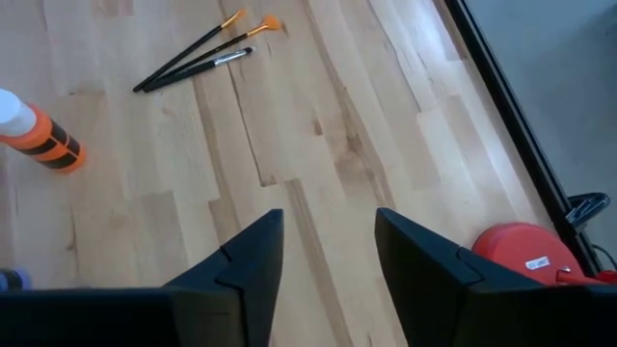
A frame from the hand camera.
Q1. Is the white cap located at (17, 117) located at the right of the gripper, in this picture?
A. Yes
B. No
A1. B

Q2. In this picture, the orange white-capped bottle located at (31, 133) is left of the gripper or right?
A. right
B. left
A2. B

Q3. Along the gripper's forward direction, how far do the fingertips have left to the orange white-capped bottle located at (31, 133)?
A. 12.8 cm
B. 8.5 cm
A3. A

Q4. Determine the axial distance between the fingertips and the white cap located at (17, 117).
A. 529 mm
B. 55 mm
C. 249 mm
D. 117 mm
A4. D

